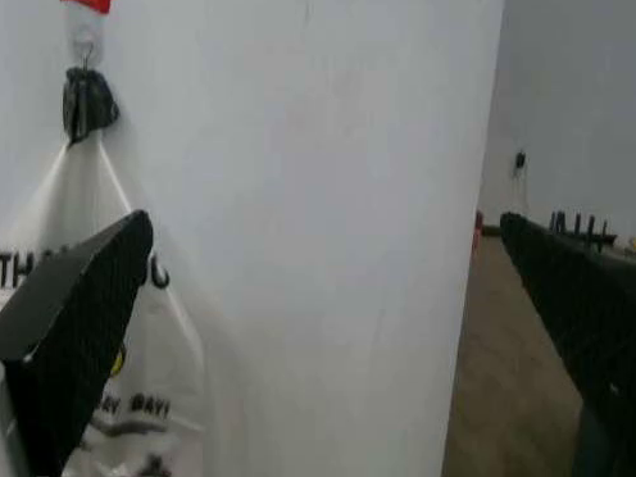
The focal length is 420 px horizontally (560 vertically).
Pick the farther one: the surface at column 502, row 464 or the surface at column 175, row 44. Reply in plain English.
Answer: Between the surface at column 175, row 44 and the surface at column 502, row 464, the one that lies farther from the camera is the surface at column 502, row 464.
Would you say the surface at column 455, row 253 lies more than 100 cm from where the camera is? Reply YES or NO.
Answer: NO
Work out how much farther the surface at column 600, row 234 lies from the camera than the surface at column 242, row 443 does. Reply in plain English.
Answer: The depth of the surface at column 600, row 234 exceeds that of the surface at column 242, row 443 by 234.4 cm.
please estimate depth for the surface at column 407, row 81
Reply in plain English.
Answer: Measured from the camera, the surface at column 407, row 81 is 53.2 cm away.
the surface at column 210, row 303 further than 30 cm from cam
Reply YES or NO.
Answer: YES
Estimate the true distance between the surface at column 242, row 443 and the surface at column 210, row 303. Reply in plain English.
Answer: The distance separating the surface at column 242, row 443 and the surface at column 210, row 303 is roughly 16.4 cm.
